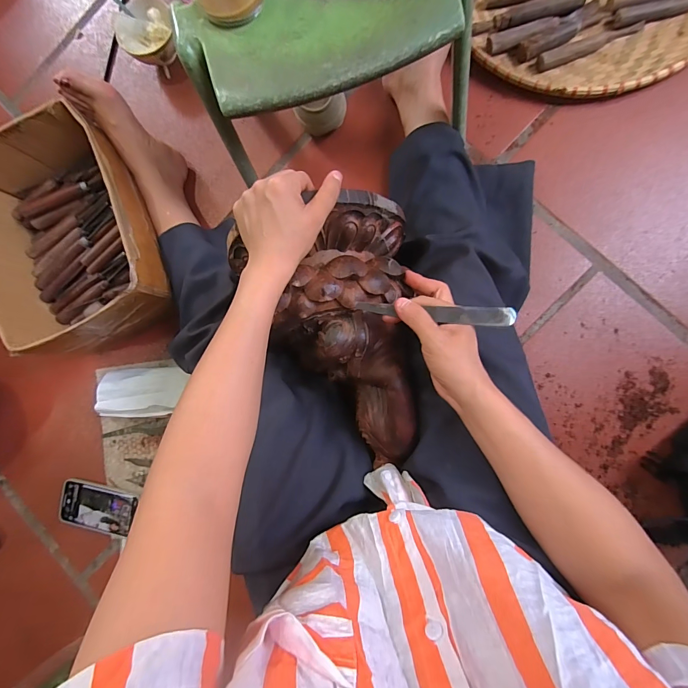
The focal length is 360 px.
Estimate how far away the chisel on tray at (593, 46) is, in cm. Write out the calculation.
Edges: (535, 66), (644, 23)
Real size ≈ 18.2 cm
Size in the image = √((644 - 535)² + (66 - 23)²) = 117 px
Distance from the camera = focal length · real size / size in the image = 360 · 18.2 / 117 = 56.0 cm
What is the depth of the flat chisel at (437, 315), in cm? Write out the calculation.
Edges: (355, 308), (516, 314)
Real size ≈ 16.0 cm
Size in the image = √((516 - 355)² + (314 - 308)²) = 161 px
Distance from the camera = focal length · real size / size in the image = 360 · 16.0 / 161 = 35.8 cm
